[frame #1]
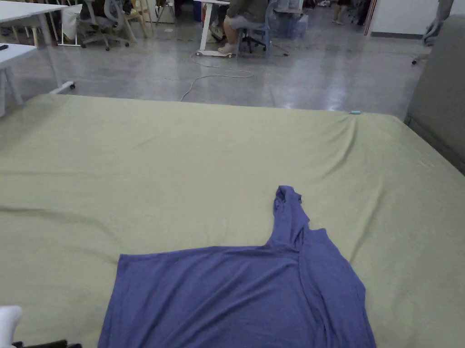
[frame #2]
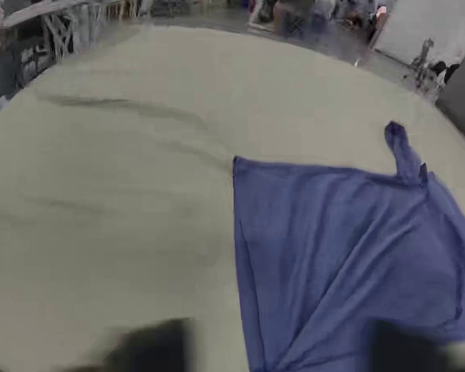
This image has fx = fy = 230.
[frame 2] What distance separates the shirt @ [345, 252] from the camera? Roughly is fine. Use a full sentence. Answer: The z-distance from the camera to the shirt @ [345, 252] is 12 inches.
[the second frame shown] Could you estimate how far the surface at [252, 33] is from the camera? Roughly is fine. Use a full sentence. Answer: Relative to the camera, the surface at [252, 33] sits at a depth of 131 inches.
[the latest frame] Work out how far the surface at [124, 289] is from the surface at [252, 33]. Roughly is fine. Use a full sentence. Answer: Between the surface at [124, 289] and the surface at [252, 33], the distance is 159 inches.
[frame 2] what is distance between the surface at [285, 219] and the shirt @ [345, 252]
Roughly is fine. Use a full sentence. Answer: A straight line from the surface at [285, 219] to the shirt @ [345, 252] would be 4 inches long.
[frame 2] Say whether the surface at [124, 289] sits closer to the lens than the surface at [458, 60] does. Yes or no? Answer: Yes.
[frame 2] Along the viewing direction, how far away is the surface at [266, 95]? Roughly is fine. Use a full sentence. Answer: The depth at the surface at [266, 95] is 24 inches.
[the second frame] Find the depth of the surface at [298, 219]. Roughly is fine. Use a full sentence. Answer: Judging by eye, the surface at [298, 219] is 14 inches from the camera.
